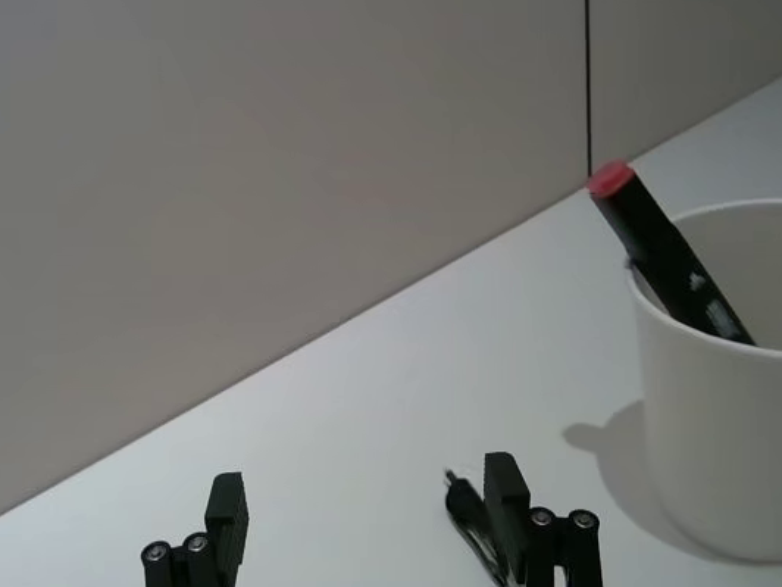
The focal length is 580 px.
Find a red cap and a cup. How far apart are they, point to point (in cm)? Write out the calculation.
Red cap: at (609, 180), depth ≈ 18.8 cm
Cup: at (726, 405), depth ≈ 18.3 cm
Offset across the image ≈ 8.1 cm
Depth offset = 18.8 - 18.3 = 0.5 cm
Straight-line distance = √(offset across the image² + depth offset²) = √(8.1² + 0.5²) = 8.1 cm
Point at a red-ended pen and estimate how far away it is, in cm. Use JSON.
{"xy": [660, 253], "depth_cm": 19.6}
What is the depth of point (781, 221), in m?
0.216
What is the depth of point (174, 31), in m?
0.286
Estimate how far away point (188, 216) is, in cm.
31.9
